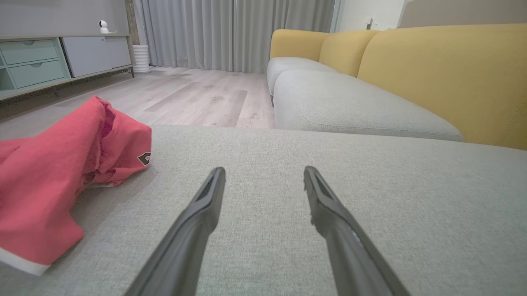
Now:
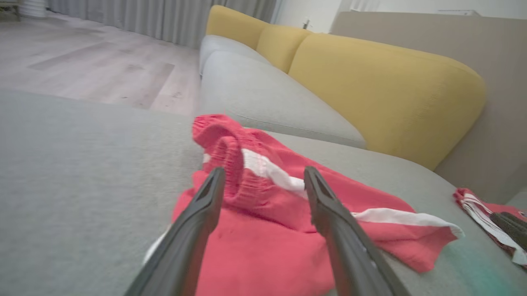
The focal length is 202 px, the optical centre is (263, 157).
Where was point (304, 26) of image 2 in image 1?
[368, 26]
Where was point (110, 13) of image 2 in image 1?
[192, 58]
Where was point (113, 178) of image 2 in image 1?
[254, 173]
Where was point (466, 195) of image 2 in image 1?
out of view
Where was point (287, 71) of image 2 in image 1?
[356, 75]
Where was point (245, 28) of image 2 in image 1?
[305, 43]
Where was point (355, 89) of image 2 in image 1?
[440, 79]
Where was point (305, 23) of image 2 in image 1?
[368, 23]
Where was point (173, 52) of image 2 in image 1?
[244, 79]
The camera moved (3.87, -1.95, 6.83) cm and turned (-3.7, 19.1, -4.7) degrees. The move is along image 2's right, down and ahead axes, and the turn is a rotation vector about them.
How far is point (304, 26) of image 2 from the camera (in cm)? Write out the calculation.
In image 1: (368, 26)
Lens distortion: small
With the camera's turn undone = (368, 26) rotated by (3.7, -19.1, 4.7) degrees = (305, 29)
Parallax in y = 29 - 26 = 3 px, too small to triangulate
Depth ≈ 207.7 cm
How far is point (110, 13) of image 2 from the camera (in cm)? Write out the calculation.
In image 1: (192, 58)
Lens distortion: too large to triangulate
Depth ≈ 260.5 cm
